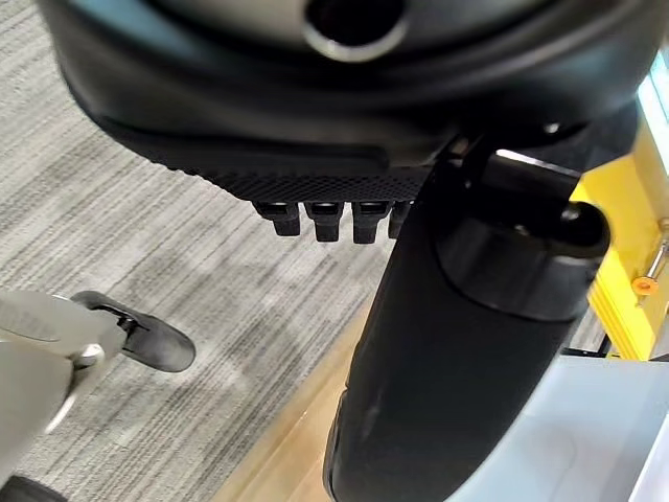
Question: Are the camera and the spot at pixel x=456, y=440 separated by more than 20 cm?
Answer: no

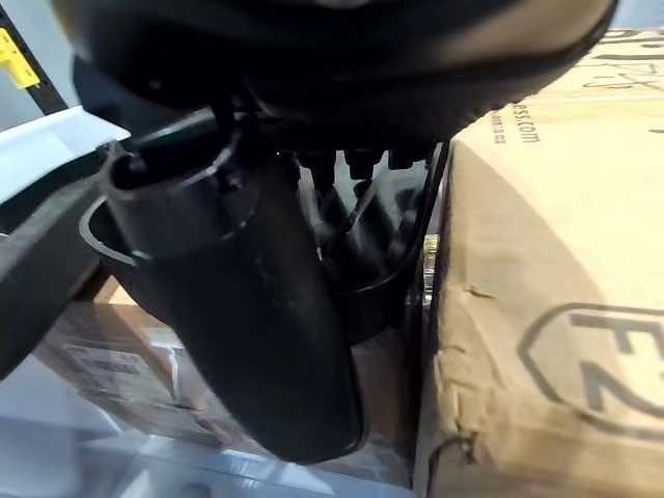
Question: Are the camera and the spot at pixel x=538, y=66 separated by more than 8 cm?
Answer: no

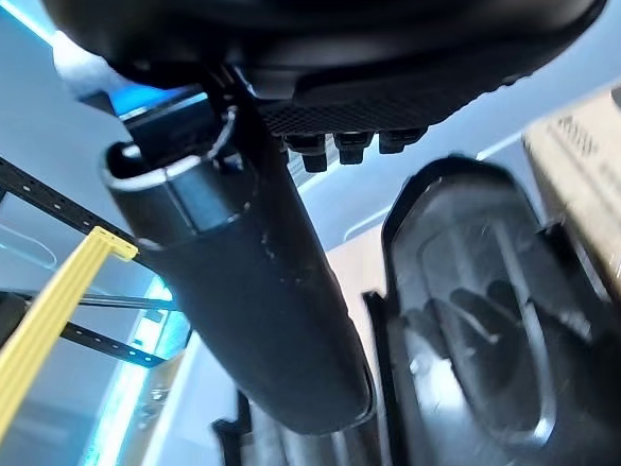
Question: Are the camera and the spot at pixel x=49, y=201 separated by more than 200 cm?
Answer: no

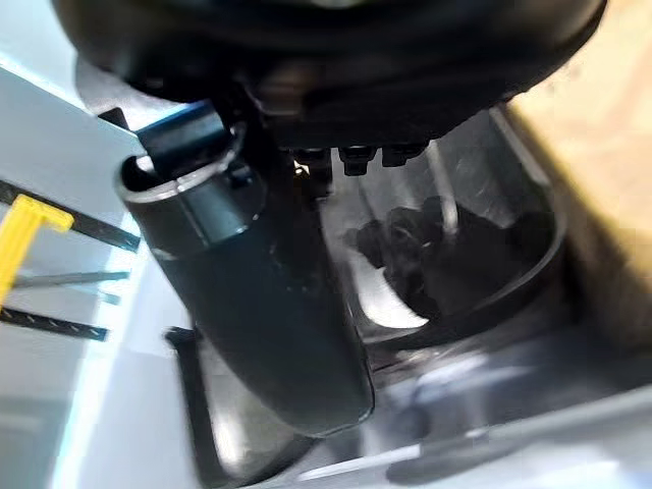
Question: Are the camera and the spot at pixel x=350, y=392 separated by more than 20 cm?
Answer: no

